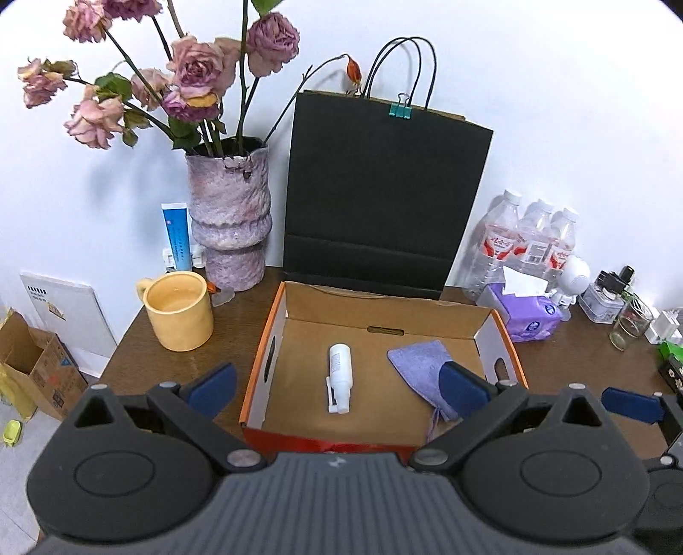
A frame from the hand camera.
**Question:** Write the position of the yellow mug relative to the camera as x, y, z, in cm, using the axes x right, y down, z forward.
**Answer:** (-21.4, 3.7, 37.5)

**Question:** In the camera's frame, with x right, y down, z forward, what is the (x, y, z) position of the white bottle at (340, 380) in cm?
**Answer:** (0.2, 11.7, 38.9)

